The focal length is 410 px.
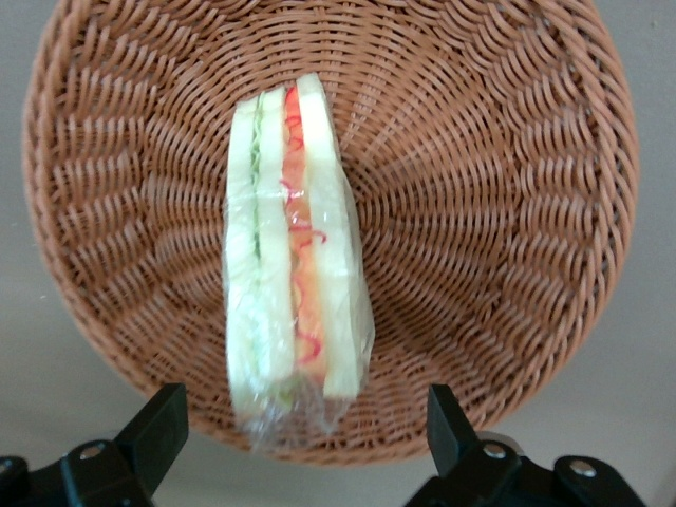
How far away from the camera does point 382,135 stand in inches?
8.64

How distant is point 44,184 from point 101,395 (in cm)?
18.3

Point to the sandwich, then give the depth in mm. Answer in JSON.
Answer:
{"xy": [292, 265], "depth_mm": 156}

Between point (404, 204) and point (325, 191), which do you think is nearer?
point (325, 191)

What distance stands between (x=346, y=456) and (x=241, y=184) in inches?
6.68

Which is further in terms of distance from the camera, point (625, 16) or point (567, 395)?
point (567, 395)

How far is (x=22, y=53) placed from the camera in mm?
234

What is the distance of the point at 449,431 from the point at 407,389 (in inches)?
5.62

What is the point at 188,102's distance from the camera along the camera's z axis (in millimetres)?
222

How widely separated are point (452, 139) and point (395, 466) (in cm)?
24.1

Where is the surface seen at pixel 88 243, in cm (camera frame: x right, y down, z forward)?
(-14.1, -0.9, 22.6)

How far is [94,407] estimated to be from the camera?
1.038ft

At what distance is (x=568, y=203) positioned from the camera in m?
0.199

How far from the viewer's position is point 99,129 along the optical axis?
0.212 m

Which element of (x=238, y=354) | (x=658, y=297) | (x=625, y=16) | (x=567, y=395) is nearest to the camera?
(x=238, y=354)

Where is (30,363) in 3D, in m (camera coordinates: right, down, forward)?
(-0.235, 0.079, 0.307)

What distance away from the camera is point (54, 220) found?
21.0 centimetres

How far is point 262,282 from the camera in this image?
15.5cm
